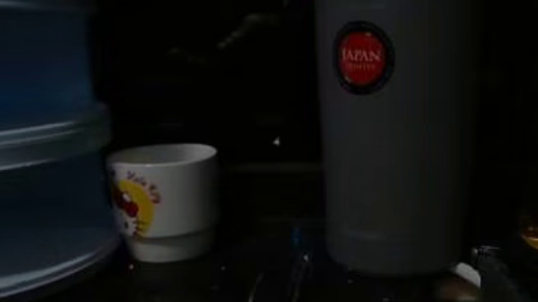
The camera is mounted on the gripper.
Q: The small cup — how wide is it in reality? Use a full sentence.
A: The real width of the small cup is roughly 7.7 cm.
